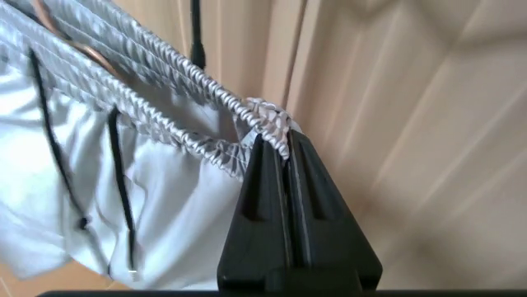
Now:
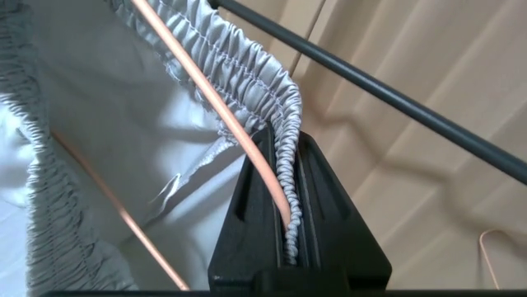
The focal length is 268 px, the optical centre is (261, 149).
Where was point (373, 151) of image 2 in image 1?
[432, 29]
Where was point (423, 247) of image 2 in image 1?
[519, 140]
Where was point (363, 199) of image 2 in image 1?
[426, 99]
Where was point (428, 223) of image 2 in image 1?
[526, 107]
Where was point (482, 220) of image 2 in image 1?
out of view
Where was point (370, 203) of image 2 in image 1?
[437, 101]
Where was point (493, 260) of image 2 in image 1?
out of view
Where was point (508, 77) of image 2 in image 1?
out of view
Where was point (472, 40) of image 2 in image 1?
out of view
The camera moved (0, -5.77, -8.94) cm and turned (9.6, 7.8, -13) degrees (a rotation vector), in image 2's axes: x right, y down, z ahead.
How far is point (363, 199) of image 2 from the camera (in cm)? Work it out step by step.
Match in image 1: (426, 99)
Lens distortion: small
Corrected for the turn = (426, 99) rotated by (-9.6, -7.8, 13) degrees = (380, 177)
Disparity in y = 177 - 199 = -22 px
Pixels from centre = 177 - 149 = 28 px
Depth = (focal length · move down - pixels from centre · move ahead) / disparity = (268 · (-5.77) - 28 · (-8.94)) / (-22) = (-1546.36 - (-250.32)) / (-22) = -1296.04 / (-22) = 58.9 cm
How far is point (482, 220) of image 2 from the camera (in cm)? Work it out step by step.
Match in image 1: out of view, so can't triangulate
Estimated depth ≈ 47.6 cm
